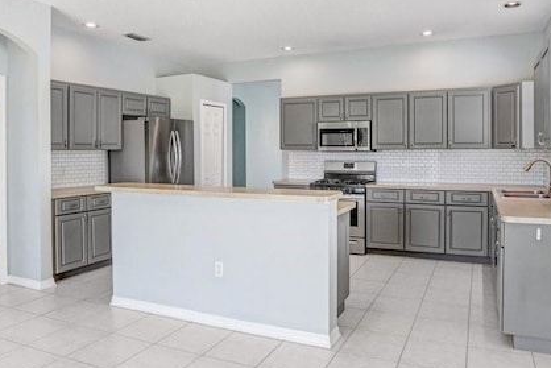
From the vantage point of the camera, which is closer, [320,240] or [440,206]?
[320,240]

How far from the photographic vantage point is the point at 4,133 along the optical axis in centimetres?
454

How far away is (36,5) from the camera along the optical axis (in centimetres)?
419

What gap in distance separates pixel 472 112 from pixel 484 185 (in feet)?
3.03

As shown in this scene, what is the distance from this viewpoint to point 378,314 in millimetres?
3553

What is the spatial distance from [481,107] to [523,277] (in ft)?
9.36

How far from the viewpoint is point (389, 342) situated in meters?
3.05

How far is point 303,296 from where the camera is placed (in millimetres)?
3078

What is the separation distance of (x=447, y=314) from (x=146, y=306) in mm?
2462

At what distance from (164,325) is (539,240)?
2.75 meters

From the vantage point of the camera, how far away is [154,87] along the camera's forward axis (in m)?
6.50

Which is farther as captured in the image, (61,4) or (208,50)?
(208,50)

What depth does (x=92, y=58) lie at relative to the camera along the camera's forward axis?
217 inches

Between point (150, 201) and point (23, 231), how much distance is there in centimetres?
172

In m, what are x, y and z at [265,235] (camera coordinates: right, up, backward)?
(-0.06, -0.36, -3.18)

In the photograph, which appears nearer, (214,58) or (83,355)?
(83,355)

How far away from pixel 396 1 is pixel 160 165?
3382 mm

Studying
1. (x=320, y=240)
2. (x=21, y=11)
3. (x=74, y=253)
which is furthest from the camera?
(x=74, y=253)

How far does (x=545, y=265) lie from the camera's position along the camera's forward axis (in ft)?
8.87

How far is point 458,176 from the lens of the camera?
5.46 meters

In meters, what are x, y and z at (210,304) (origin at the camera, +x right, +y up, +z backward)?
(-0.49, -0.91, -3.46)

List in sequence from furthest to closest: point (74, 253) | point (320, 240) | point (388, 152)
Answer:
point (388, 152), point (74, 253), point (320, 240)

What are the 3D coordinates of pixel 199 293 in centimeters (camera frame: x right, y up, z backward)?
(-58, -84, -351)
